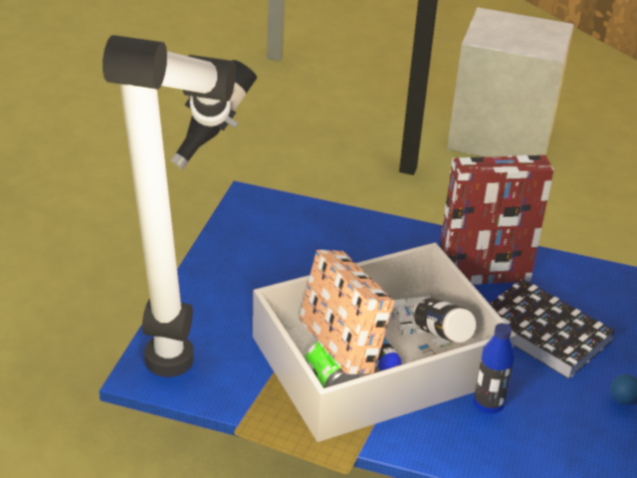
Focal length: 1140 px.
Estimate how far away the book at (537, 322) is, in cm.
229.0
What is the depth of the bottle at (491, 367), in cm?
202.3
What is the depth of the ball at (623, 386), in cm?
208.3
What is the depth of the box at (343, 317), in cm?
207.8
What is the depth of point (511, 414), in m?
2.117
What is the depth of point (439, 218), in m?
3.695
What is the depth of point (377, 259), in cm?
227.1
